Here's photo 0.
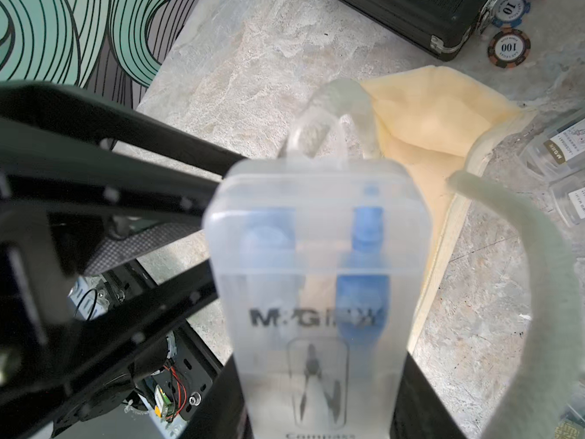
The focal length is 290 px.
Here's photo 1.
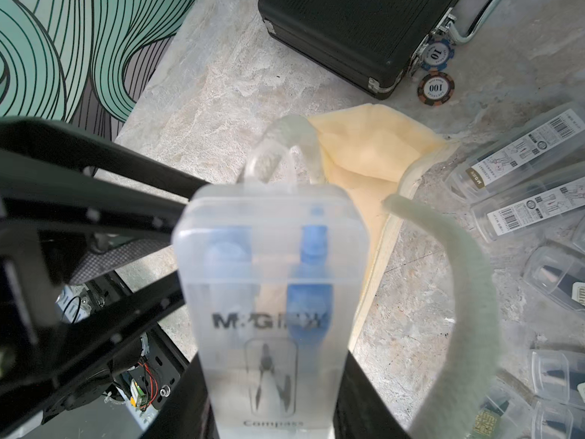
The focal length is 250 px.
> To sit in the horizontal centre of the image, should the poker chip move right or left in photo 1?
Left.
